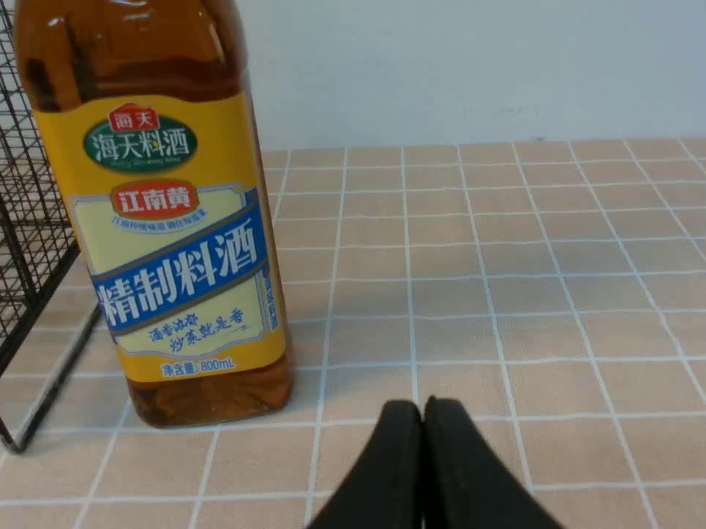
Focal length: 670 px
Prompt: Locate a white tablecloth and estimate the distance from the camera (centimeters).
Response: I can't see the white tablecloth here.

Prompt: Estimate how far from the lens the seasoning bottle at <166, 242> is.
Response: 26.0 cm

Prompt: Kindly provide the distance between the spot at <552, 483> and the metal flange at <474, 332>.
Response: I can't find the metal flange in this picture.

